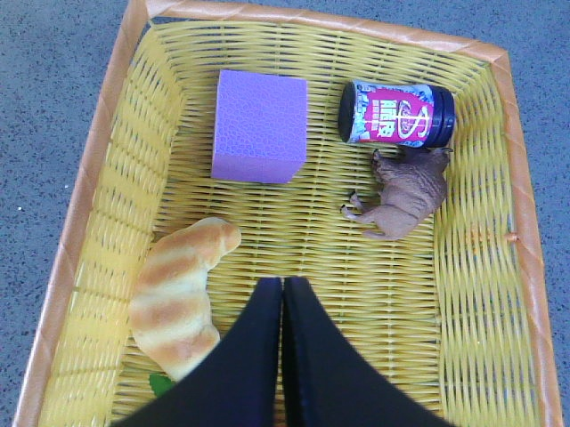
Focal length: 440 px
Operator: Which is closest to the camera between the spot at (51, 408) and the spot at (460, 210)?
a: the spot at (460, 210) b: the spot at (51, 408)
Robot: b
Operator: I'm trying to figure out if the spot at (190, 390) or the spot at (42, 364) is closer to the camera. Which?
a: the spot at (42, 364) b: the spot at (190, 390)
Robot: b
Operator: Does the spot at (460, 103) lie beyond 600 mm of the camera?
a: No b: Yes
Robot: a
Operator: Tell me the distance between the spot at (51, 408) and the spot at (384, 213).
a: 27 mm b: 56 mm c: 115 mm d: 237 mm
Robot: d
